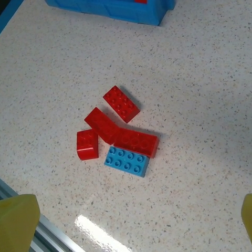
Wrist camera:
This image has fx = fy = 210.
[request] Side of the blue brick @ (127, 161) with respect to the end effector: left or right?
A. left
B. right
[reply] A
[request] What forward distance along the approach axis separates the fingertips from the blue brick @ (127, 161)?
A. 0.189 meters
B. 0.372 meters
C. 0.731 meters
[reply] A
